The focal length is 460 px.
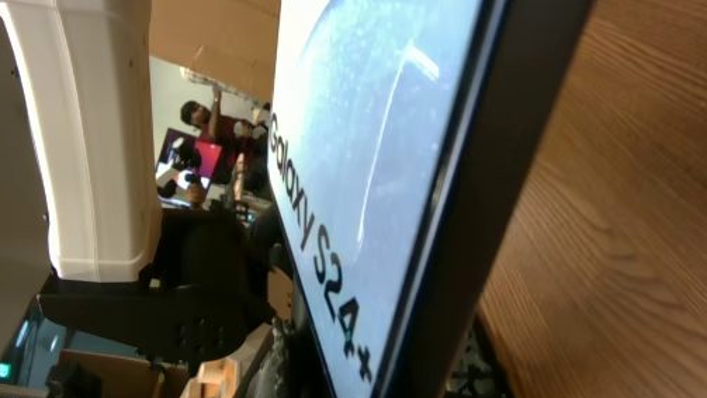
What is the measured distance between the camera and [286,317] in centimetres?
34.4

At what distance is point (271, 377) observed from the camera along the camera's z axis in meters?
0.071

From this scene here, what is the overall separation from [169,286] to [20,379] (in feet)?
16.645

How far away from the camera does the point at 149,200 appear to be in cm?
28.1

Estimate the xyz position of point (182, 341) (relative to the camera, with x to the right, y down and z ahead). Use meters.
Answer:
(-0.119, 0.099, 0.312)

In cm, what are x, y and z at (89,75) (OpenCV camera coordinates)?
(-12.5, -5.9, 20.5)

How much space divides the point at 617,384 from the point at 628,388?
10 mm

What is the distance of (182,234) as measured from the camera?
31.8 centimetres

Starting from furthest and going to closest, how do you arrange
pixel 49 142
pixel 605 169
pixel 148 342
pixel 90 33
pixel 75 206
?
pixel 605 169 > pixel 148 342 > pixel 75 206 > pixel 49 142 > pixel 90 33

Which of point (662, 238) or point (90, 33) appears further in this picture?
point (662, 238)

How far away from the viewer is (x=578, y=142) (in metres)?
0.557

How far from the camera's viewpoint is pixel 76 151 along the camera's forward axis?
0.748 ft

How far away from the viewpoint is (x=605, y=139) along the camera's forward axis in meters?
0.524

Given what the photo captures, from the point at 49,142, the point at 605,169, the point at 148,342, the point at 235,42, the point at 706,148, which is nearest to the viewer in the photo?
the point at 49,142

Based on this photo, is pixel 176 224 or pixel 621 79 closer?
pixel 176 224

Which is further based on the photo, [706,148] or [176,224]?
[706,148]

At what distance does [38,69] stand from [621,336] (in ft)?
1.648

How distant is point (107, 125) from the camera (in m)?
0.225

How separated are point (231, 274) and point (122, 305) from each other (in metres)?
0.071

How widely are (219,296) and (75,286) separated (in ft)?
0.293

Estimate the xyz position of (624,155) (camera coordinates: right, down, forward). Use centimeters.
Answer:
(28.5, -4.7, 49.8)

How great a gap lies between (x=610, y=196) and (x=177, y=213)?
0.434 metres

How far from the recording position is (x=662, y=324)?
0.418 m
